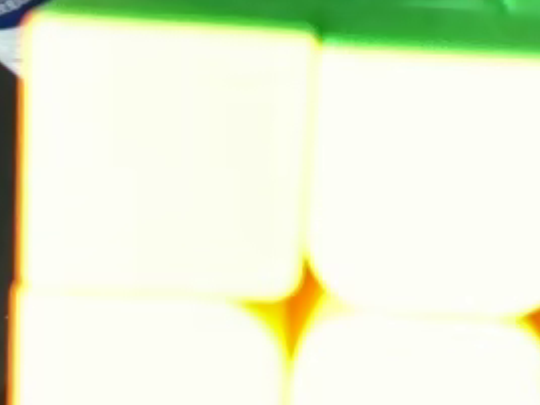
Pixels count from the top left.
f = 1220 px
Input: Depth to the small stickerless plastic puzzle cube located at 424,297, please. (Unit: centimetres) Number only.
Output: 8
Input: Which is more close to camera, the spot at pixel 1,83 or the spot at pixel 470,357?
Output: spot at pixel 470,357
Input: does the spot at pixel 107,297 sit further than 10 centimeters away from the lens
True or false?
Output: False
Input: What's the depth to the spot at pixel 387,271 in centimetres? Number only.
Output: 8
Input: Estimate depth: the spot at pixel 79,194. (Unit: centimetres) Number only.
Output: 8
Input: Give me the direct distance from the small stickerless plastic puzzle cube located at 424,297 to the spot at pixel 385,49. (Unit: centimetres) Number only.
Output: 2
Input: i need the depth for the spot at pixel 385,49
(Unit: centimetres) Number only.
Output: 8
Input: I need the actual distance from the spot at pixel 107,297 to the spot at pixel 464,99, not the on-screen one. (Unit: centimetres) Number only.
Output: 3
